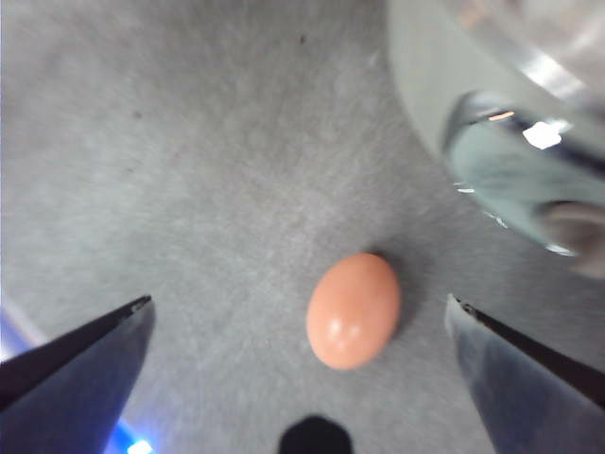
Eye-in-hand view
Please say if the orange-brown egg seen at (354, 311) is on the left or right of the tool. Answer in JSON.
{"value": "right"}

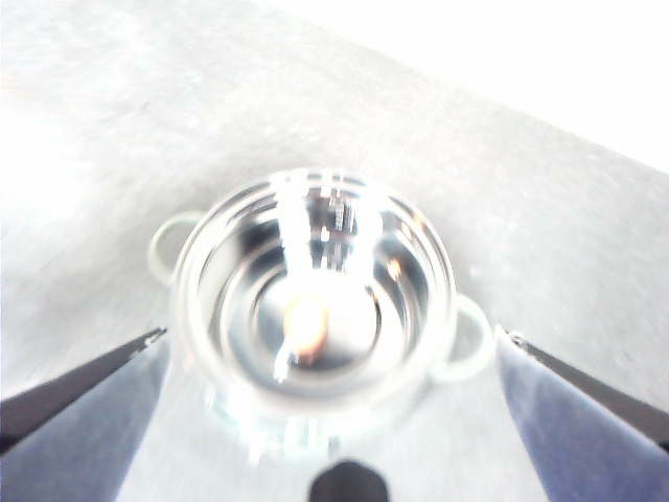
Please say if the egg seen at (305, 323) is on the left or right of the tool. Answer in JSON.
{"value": "left"}

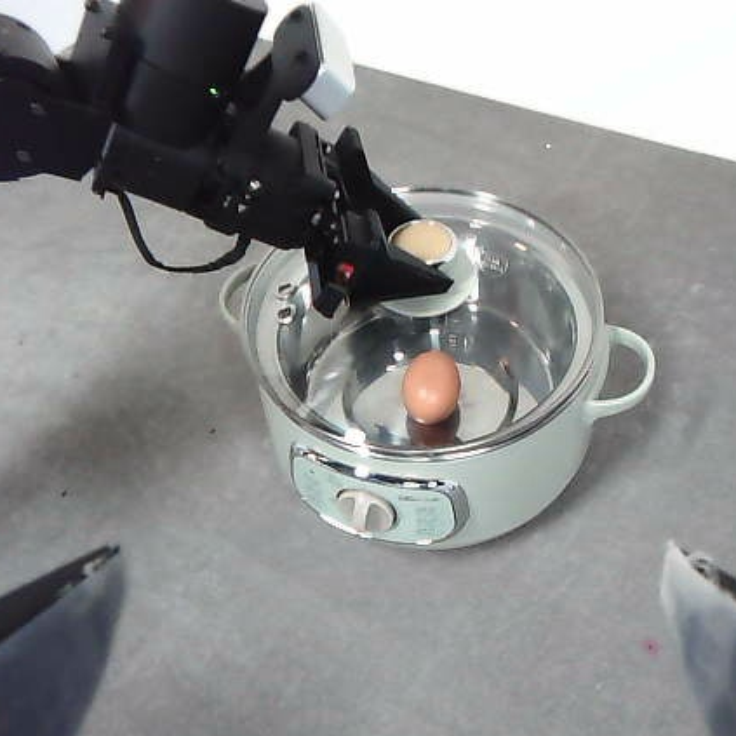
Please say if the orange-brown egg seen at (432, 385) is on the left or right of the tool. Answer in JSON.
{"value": "right"}

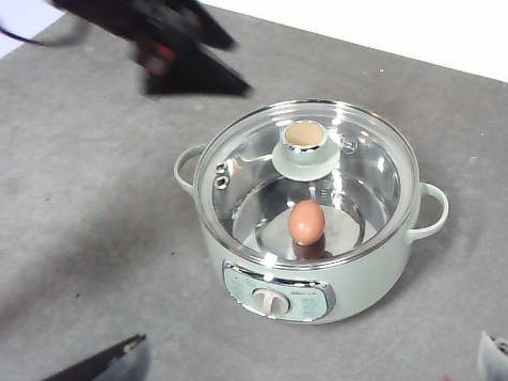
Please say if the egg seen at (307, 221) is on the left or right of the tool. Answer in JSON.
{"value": "left"}

